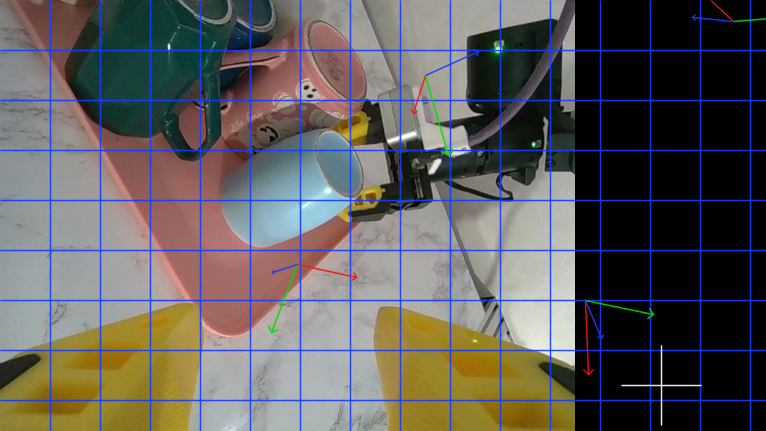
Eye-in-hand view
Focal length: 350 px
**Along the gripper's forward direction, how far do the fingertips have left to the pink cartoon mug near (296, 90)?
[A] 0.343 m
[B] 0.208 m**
B

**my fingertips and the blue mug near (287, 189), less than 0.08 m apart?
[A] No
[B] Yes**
A

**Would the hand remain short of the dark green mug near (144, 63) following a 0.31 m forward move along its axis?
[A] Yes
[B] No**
B

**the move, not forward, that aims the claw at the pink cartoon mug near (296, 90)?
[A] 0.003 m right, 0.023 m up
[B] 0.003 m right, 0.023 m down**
A

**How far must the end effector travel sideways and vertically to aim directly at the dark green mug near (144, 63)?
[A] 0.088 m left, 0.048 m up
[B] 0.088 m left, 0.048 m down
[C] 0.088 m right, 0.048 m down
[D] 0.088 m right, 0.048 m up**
A

